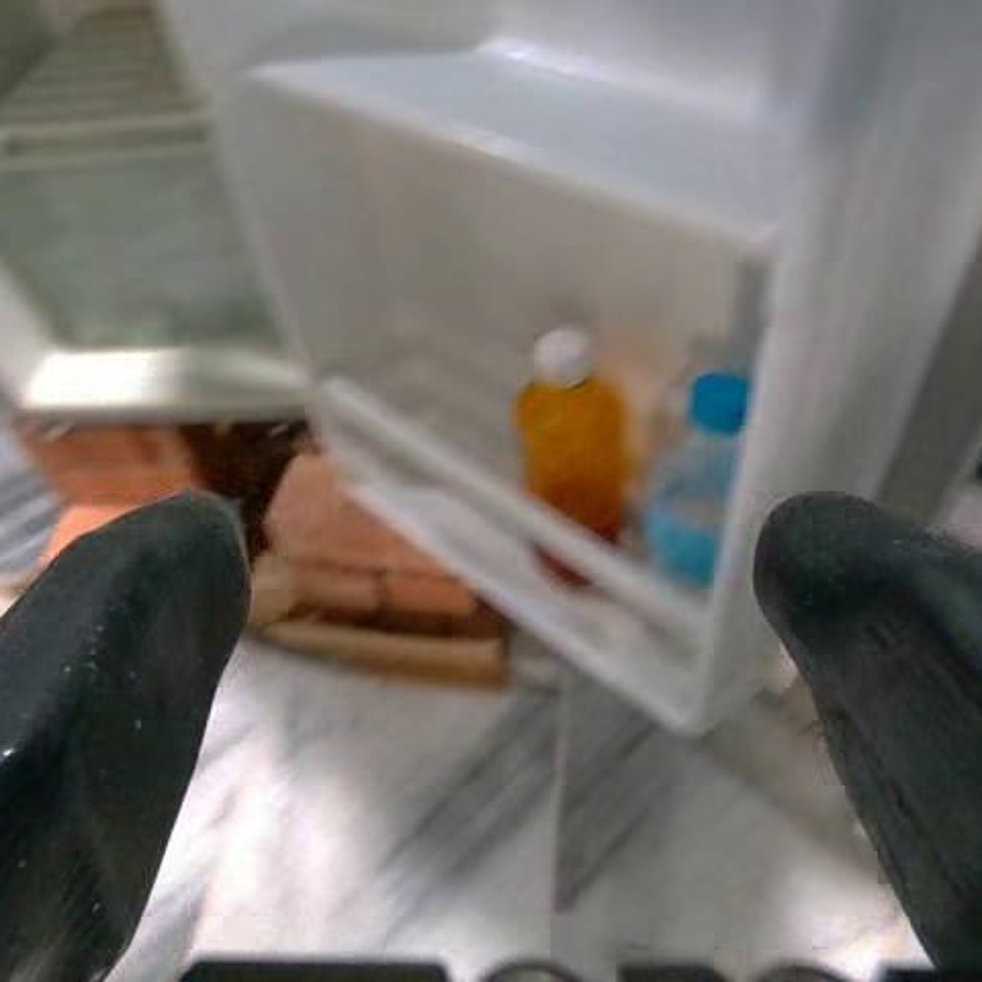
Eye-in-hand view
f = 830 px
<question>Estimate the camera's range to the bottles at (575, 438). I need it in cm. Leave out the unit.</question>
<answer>47.3</answer>
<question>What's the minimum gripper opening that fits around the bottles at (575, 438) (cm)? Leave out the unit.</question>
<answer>5.8</answer>
